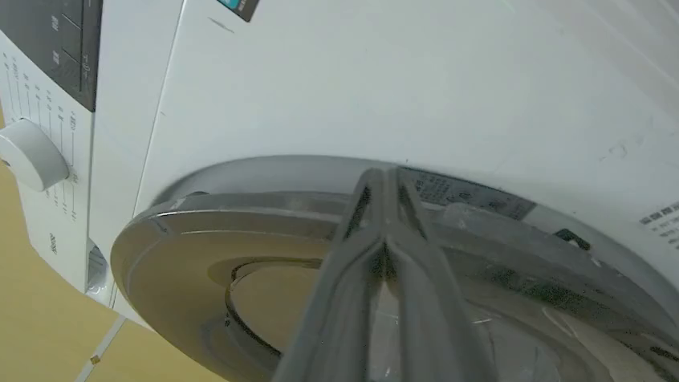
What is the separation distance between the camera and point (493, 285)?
0.617 ft

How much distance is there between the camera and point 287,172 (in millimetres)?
228

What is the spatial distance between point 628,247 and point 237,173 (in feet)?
0.74

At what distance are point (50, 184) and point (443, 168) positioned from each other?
34.1 cm

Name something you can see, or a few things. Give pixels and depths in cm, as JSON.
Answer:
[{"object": "white knob", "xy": [30, 155], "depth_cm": 34.4}]

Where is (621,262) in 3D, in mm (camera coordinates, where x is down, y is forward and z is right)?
(38, 197, 148)

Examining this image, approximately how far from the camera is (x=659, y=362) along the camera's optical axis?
0.20m

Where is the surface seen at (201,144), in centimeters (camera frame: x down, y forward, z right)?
(-3.0, 25.7, -8.7)

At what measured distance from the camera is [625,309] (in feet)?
0.59

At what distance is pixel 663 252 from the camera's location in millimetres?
192

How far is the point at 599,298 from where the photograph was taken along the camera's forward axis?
17.9 cm

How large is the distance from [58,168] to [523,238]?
1.218 ft

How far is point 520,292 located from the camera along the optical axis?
0.611 ft

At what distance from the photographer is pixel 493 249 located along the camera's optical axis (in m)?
0.18
